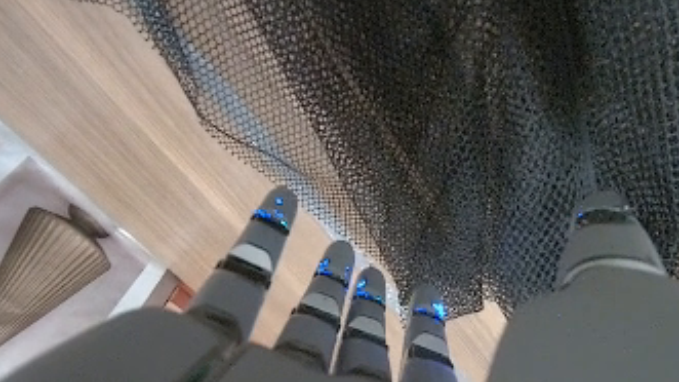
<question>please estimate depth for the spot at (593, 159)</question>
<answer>I'd say 6.5 in.</answer>
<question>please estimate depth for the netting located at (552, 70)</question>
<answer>I'd say 6.2 in.</answer>
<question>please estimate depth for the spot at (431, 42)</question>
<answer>I'd say 7.3 in.</answer>
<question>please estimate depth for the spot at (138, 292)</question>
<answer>I'd say 18.8 in.</answer>
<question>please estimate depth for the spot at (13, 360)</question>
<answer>I'd say 15.8 in.</answer>
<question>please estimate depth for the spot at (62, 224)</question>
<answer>I'd say 17.9 in.</answer>
